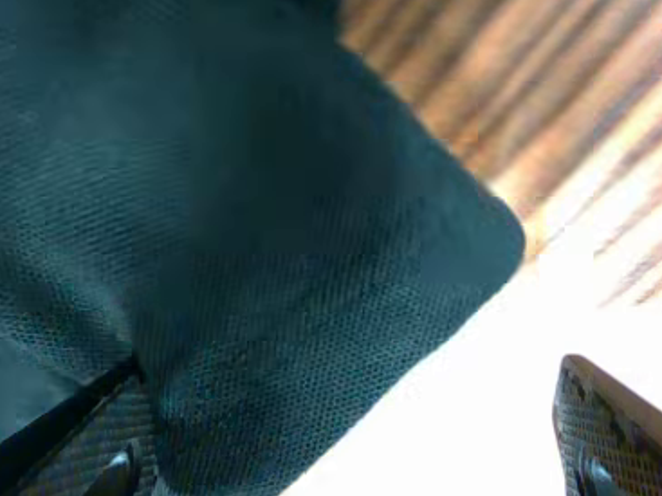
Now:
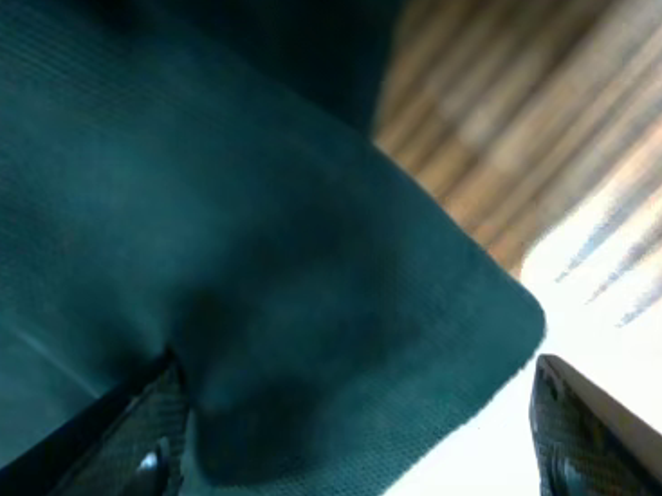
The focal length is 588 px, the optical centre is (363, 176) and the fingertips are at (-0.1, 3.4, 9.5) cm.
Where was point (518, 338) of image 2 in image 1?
[487, 253]
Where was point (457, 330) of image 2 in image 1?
[418, 249]
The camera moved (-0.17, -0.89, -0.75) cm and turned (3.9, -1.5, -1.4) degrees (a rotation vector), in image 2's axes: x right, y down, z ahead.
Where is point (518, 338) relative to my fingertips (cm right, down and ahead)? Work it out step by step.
Match in image 1: (487, 253)
Lens distortion: small
Without the rotation = (487, 253) rotated by (-3.9, 1.5, 1.4) degrees = (502, 298)
Parallax in y = 298 - 338 = -40 px
Pixels from centre = 298 - 176 = 122 px
Depth = (focal length * move down - pixels from centre * move ahead) / parallax = (588 * (-0.89) - 122 * (-0.75)) / (-40) = (-523.32 - (-91.5)) / (-40) = -431.82 / (-40) = 10.8 cm
Right of the camera = (x - centre x) * depth / focal length = (518 - 363) * 10.8 / 588 = 2.8 cm
Down from the camera = (y - centre y) * depth / focal length = (338 - 176) * 10.8 / 588 = 3.0 cm
From the fingertips = (right, down, depth) - fingertips = (2.8, 3.0, 10.8) - (-0.1, 3.4, 9.5) = (2.9, -0.4, 1.3) cm
If I closed now, would that point be between the fingertips? maybe
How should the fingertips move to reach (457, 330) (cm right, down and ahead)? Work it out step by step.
Match in image 1: (418, 249)
Lens distortion: small
Without the rotation = (418, 249) rotated by (-3.9, 1.5, 1.4) degrees = (432, 292)
Parallax in y = 292 - 330 = -38 px
Pixels from centre = 292 - 176 = 116 px
Depth = (focal length * move down - pixels from centre * move ahead) / parallax = (588 * (-0.89) - 116 * (-0.75)) / (-38) = (-523.32 - (-87)) / (-38) = -436.32 / (-38) = 11.5 cm
Right of the camera = (x - centre x) * depth / focal length = (457 - 363) * 11.5 / 588 = 1.8 cm
Down from the camera = (y - centre y) * depth / focal length = (330 - 176) * 11.5 / 588 = 3.0 cm
From the fingertips = (right, down, depth) - fingertips = (1.8, 3.0, 11.5) - (-0.1, 3.4, 9.5) = (1.9, -0.4, 2.0) cm
If I closed now, would that point be between the fingertips? no
